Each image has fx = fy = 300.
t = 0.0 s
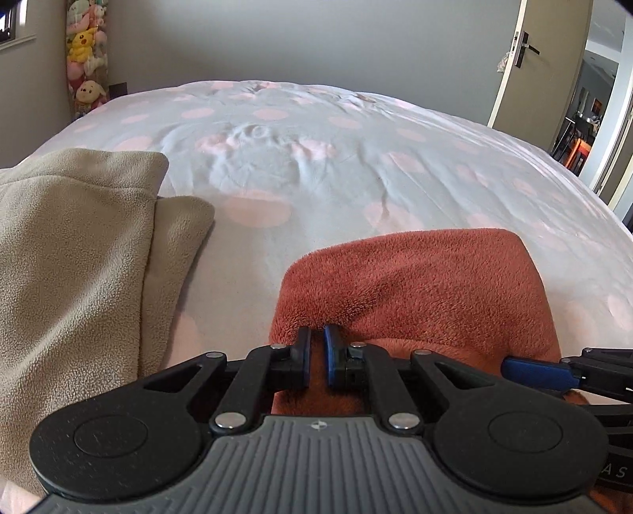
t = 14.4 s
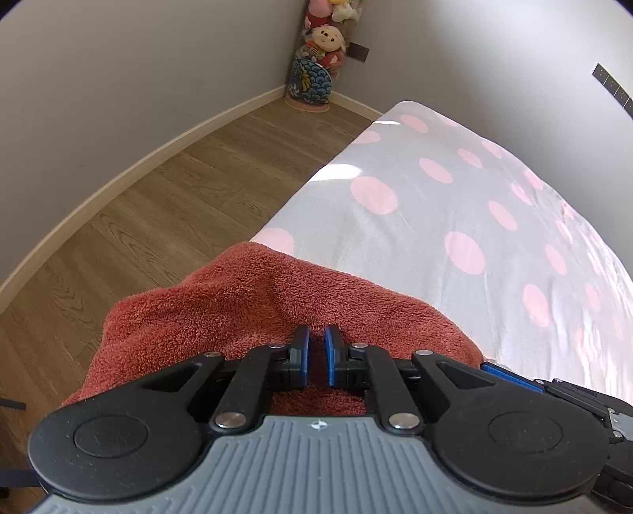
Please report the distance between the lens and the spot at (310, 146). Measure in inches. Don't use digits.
Forty-nine inches.
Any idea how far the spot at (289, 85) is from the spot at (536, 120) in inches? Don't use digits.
Fifty-two inches.
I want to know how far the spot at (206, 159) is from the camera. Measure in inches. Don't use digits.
Forty-one inches.
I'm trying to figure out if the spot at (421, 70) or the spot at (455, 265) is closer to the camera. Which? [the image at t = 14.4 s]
The spot at (455, 265).
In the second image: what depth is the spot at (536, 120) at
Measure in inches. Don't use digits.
Forty-one inches.
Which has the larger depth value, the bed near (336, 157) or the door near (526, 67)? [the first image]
The door.
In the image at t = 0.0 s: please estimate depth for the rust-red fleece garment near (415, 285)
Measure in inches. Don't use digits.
Six inches.
